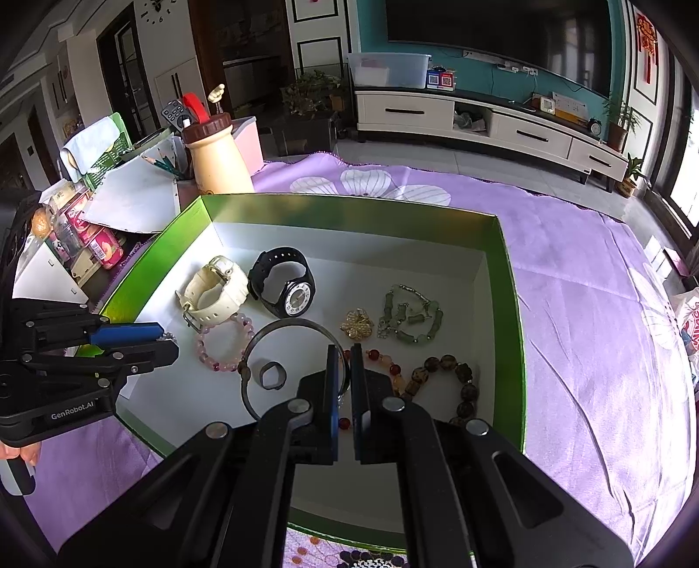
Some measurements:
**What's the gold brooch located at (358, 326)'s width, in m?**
Roughly 0.024 meters.

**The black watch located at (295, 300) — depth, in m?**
It's 0.208 meters away.

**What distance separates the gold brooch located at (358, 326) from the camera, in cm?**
The depth is 19.7 centimeters.

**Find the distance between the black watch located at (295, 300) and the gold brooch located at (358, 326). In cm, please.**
They're about 5.3 centimeters apart.

